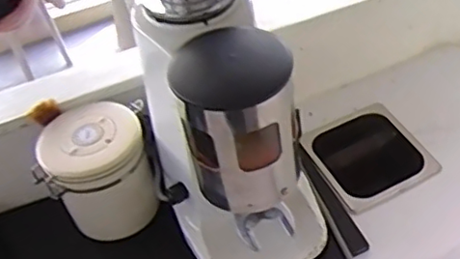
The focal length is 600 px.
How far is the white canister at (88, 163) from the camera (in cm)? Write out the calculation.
Edge pixels: (100, 101), (99, 242)
Physical size ~ 18.9 cm
Size in the image = sqrt((100 - 99)**2 + (242 - 101)**2) = 141 px
Depth = focal length * physical size / size in the image = 600 * 18.9 / 141 = 80.4 cm
